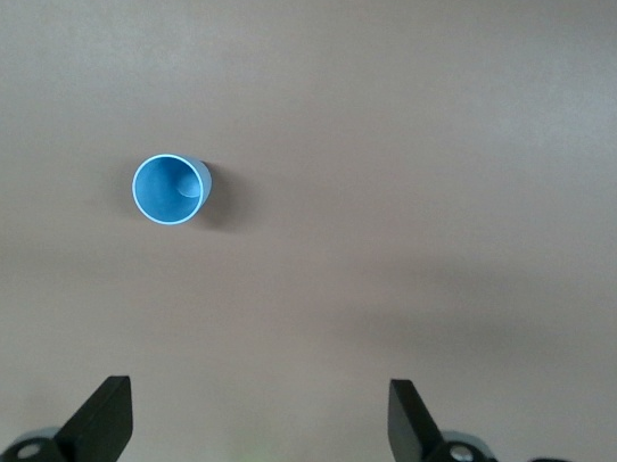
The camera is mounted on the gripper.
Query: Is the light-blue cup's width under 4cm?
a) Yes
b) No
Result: b
